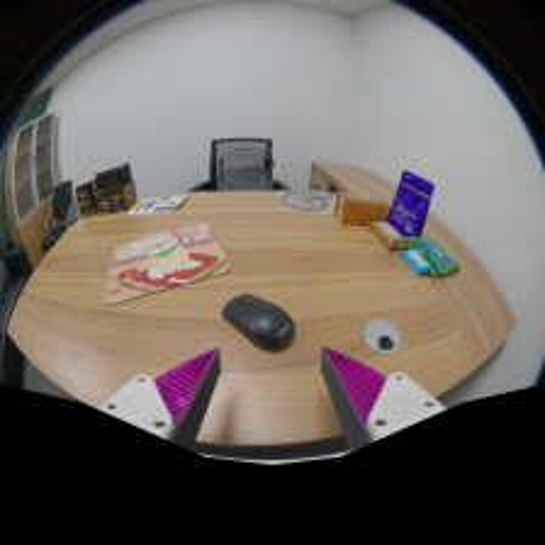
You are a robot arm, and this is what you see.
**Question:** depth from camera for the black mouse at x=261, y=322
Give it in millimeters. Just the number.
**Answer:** 272

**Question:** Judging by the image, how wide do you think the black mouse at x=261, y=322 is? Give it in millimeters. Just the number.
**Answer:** 56

